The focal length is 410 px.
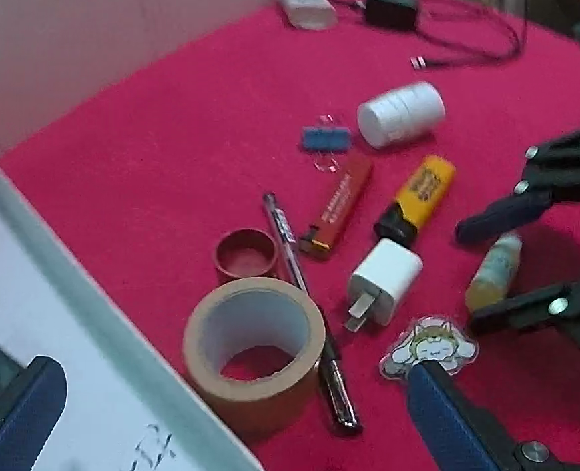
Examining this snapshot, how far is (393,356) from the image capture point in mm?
171

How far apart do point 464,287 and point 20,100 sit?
0.376 metres

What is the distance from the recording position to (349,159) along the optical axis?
261 mm

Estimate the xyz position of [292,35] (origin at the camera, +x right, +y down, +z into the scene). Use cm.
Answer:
(0.8, -23.1, 43.6)

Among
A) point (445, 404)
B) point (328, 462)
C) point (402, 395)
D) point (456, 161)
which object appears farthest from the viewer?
point (456, 161)

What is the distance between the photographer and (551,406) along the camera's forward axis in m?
0.163

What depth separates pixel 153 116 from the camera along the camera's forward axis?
1.064 feet

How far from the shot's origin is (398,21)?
1.438ft

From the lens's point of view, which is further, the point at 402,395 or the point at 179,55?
the point at 179,55

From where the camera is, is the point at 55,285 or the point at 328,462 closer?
the point at 328,462

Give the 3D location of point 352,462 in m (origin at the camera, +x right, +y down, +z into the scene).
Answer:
(0.029, 0.094, 0.152)

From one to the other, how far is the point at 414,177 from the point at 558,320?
12.9cm

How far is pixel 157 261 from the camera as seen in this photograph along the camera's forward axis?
0.729 ft

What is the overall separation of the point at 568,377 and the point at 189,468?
0.193 m

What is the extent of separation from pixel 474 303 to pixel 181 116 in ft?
0.850

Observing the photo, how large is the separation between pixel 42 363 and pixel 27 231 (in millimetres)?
169

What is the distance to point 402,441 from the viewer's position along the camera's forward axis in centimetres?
15.8

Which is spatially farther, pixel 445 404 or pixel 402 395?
pixel 402 395

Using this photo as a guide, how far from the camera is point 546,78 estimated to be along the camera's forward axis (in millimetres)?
385

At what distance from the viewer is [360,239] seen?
23.3 cm

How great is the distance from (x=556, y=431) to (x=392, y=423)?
0.290ft

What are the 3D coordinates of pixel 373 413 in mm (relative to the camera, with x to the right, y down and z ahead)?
(39, 77, 167)

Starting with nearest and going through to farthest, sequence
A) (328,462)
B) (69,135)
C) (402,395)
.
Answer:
(328,462) → (402,395) → (69,135)
